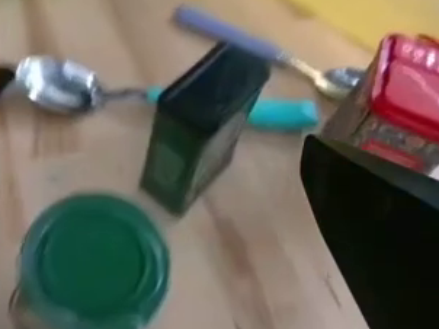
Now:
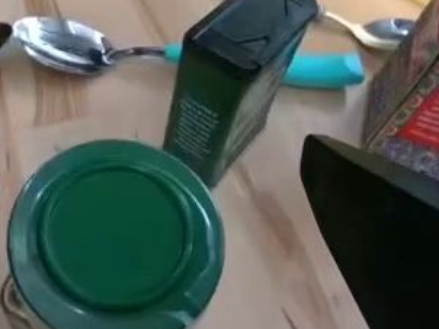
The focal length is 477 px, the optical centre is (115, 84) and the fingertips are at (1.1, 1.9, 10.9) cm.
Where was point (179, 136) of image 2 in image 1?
[155, 172]
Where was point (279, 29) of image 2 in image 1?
[235, 95]
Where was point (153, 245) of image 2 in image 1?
[120, 271]
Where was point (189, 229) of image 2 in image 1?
[146, 260]
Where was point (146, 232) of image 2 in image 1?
[116, 262]
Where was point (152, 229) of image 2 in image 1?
[121, 260]
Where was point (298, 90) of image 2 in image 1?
[262, 132]
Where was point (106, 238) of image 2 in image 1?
[88, 265]
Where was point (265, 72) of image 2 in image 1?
[223, 129]
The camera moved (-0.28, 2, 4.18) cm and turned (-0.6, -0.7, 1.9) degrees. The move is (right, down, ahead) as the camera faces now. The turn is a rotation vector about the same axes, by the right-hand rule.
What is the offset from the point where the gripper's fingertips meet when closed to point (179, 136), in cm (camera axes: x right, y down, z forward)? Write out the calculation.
Same point in image 1: (155, 172)
Lens distortion: small
Without the rotation = (155, 172) rotated by (0.6, 0.7, -1.9) degrees = (164, 165)
Disparity in y = 165 - 136 = 29 px
Pixels from centre = 165 - 84 = 81 px
Depth = (focal length * move down - pixels from centre * move ahead) / disparity = (477 * 2 - 81 * 4.18) / 29 = (954 - 338.58) / 29 = 615.42 / 29 = 21.2 cm
Right of the camera = (x - centre x) * depth / focal length = (179 - 115) * 21.2 / 477 = 2.8 cm
Down from the camera = (y - centre y) * depth / focal length = (136 - 84) * 21.2 / 477 = 2.3 cm
From the fingertips = (right, down, depth) - fingertips = (2.8, 2.3, 21.2) - (1.1, 1.9, 10.9) = (1.7, 0.4, 10.3) cm
Between the fingers? no
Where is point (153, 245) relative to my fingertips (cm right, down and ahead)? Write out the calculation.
Same point in image 1: (120, 271)
Lens distortion: small
Without the rotation = (120, 271) rotated by (0.6, 0.7, -1.9) degrees = (132, 265)
Disparity in x = 132 - 153 = -21 px
Pixels from centre = 132 - 115 = 17 px
Depth = (focal length * move right - pixels from centre * move ahead) / disparity = (477 * (-0.28) - 17 * 4.18) / (-21) = (-133.56 - 71.06) / (-21) = -204.62 / (-21) = 9.7 cm
Right of the camera = (x - centre x) * depth / focal length = (153 - 115) * 9.7 / 477 = 0.8 cm
Down from the camera = (y - centre y) * depth / focal length = (245 - 84) * 9.7 / 477 = 3.3 cm
From the fingertips = (right, down, depth) - fingertips = (0.8, 3.3, 9.7) - (1.1, 1.9, 10.9) = (-0.3, 1.4, -1.2) cm
Between the fingers? yes
